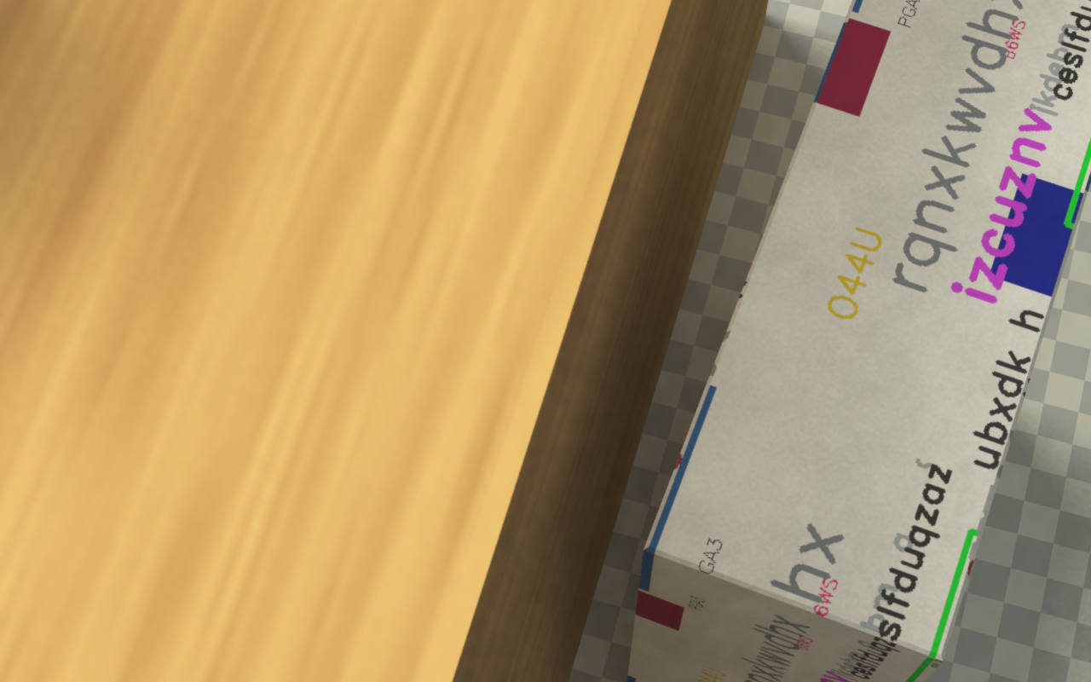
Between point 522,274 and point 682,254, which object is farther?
point 682,254

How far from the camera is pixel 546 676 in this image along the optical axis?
456 mm

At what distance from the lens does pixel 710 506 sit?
0.344 meters

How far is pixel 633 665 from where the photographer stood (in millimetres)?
443

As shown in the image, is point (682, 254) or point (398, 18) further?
point (682, 254)

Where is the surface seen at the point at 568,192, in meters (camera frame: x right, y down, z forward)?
(0.004, -0.025, 0.301)

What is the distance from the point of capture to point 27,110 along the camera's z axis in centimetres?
30.9

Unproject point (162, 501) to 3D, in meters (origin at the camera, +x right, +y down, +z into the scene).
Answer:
(-0.061, 0.026, 0.282)

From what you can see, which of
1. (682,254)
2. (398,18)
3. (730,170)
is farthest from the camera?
(730,170)

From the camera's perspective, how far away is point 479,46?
1.023 feet

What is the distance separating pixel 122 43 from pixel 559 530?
13.9 cm

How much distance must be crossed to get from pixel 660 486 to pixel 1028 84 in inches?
9.01

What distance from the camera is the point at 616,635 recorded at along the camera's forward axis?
55.4cm

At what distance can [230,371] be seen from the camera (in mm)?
290

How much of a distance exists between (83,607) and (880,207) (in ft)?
0.600

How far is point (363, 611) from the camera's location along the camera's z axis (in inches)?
10.80

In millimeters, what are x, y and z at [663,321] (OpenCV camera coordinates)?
(36, -6, 532)

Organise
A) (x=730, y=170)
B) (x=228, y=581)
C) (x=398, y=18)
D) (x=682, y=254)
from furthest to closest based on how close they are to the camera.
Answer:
(x=730, y=170) > (x=682, y=254) > (x=398, y=18) > (x=228, y=581)

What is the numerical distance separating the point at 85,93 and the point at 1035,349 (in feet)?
0.626

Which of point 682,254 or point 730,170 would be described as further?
point 730,170

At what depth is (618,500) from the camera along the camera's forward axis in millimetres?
550

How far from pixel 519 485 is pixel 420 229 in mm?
47

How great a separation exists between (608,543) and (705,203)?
11.6cm
